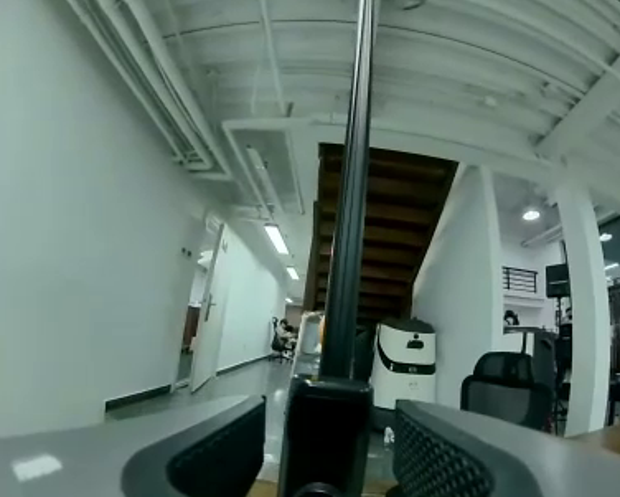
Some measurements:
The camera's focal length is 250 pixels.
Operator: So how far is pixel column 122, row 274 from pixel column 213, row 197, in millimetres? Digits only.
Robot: 1579
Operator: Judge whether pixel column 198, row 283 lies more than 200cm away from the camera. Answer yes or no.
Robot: yes
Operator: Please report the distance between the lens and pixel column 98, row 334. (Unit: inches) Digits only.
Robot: 57.4
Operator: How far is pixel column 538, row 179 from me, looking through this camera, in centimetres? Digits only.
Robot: 172.3
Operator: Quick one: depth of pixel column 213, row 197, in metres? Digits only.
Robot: 3.044
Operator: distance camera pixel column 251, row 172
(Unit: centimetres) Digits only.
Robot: 246.6
